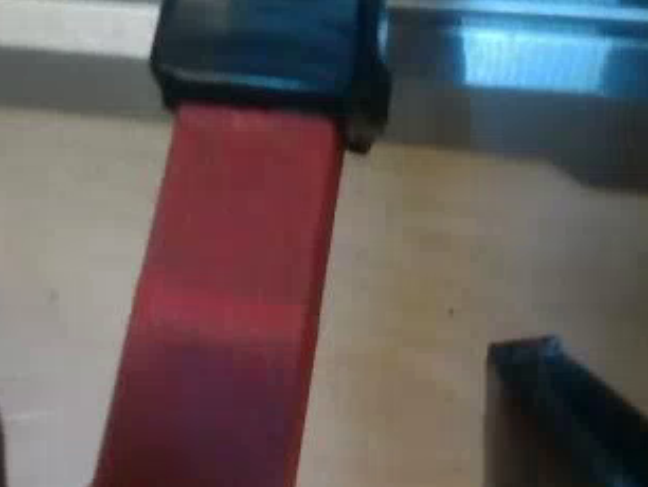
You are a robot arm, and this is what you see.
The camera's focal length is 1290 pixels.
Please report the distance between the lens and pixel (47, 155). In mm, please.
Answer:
322 millimeters.
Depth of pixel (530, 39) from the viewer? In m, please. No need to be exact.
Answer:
Somewhere near 0.26 meters.
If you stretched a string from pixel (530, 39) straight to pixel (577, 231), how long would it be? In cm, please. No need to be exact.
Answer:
About 6 centimeters, straight-line.
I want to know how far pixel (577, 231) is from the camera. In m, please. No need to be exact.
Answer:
Depth: 0.30 meters.
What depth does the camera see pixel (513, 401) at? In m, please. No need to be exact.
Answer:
About 0.11 meters.
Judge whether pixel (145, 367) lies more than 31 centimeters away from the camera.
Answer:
no
